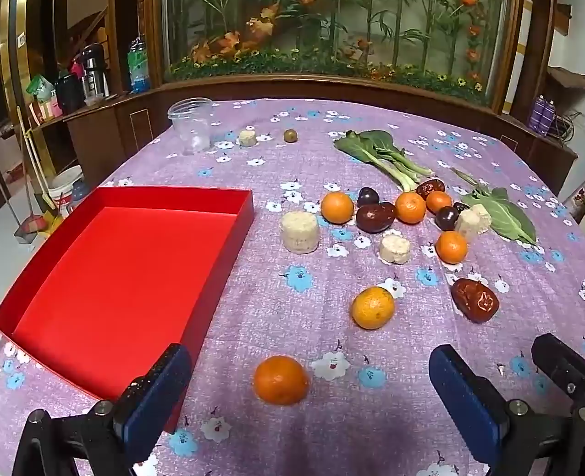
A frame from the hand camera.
> Report the depth value at the spot at column 388, row 387.
16.8 centimetres
> Give me the depth of the spot at column 397, row 108.
121.1 centimetres
> If I'm looking through this camera, how far away is the spot at column 352, row 374?
17.7 centimetres
> Checking: how far is the spot at column 133, row 259 from my camera right now?
26.0 centimetres
> Given 60 centimetres, is the spot at column 511, row 103 nearer the camera than that?
no
> Of the spot at column 445, row 249 and the spot at column 351, row 204, which one is farther from the camera?
the spot at column 351, row 204
> What is the true 3D distance from the spot at column 445, row 249 to the spot at column 511, row 103?
167.6 centimetres
> How far does the spot at column 133, row 259 sit from the spot at column 388, row 387?
26.4 centimetres
